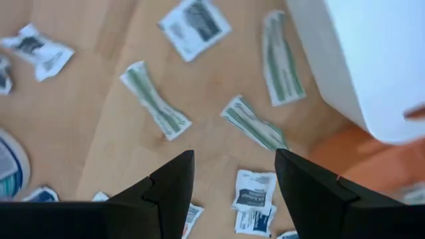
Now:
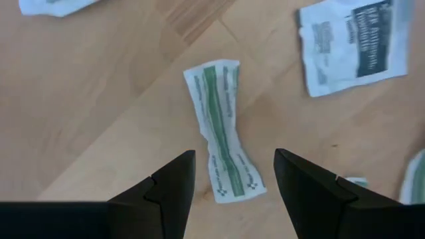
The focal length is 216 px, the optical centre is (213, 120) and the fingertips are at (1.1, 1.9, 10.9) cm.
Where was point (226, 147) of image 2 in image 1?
[157, 106]
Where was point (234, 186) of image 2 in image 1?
[173, 127]
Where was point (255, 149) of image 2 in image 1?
[176, 101]
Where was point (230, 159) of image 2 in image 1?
[162, 112]
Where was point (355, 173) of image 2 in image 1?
[239, 93]
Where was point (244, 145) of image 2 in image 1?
[168, 101]
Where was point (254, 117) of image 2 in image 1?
[165, 85]
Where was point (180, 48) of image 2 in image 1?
[112, 66]
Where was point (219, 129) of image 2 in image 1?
[150, 99]
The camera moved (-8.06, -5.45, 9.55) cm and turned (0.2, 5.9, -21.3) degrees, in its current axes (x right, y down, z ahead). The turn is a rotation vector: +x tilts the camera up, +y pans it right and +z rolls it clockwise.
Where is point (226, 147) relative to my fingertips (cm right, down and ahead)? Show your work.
Same point in image 1: (157, 106)
Lens distortion: small
With the camera's turn undone = (157, 106) rotated by (-0.2, -5.9, 21.3) degrees = (142, 82)
Parallax in x = 142 - 226 = -84 px
Pixels from centre = 142 - 213 = -71 px
Depth = (focal length * move right - pixels from centre * move ahead) / parallax = (216 * (-8.06) - (-71) * 9.55) / (-84) = (-1740.96 - (-678.05)) / (-84) = -1062.91 / (-84) = 12.7 cm
Right of the camera = (x - centre x) * depth / focal length = (226 - 213) * 12.7 / 216 = 0.8 cm
Down from the camera = (y - centre y) * depth / focal length = (147 - 120) * 12.7 / 216 = 1.6 cm
Offset = (right, down, depth) - fingertips = (0.8, 1.6, 12.7) - (1.1, 1.9, 10.9) = (-0.3, -0.3, 1.8) cm
Would closing now pinch that exact spot? no
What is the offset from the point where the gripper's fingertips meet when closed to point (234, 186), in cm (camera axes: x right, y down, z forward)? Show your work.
Same point in image 1: (173, 127)
Lens distortion: small
With the camera's turn undone = (173, 127) rotated by (-0.2, -5.9, 21.3) degrees = (150, 108)
Parallax in x = 150 - 234 = -84 px
Pixels from centre = 150 - 213 = -63 px
Depth = (focal length * move right - pixels from centre * move ahead) / parallax = (216 * (-8.06) - (-63) * 9.55) / (-84) = (-1740.96 - (-601.65)) / (-84) = -1139.31 / (-84) = 13.6 cm
Right of the camera = (x - centre x) * depth / focal length = (234 - 213) * 13.6 / 216 = 1.3 cm
Down from the camera = (y - centre y) * depth / focal length = (186 - 120) * 13.6 / 216 = 4.2 cm
Offset = (right, down, depth) - fingertips = (1.3, 4.2, 13.6) - (1.1, 1.9, 10.9) = (0.2, 2.3, 2.7) cm
Would closing now pinch that exact spot? no
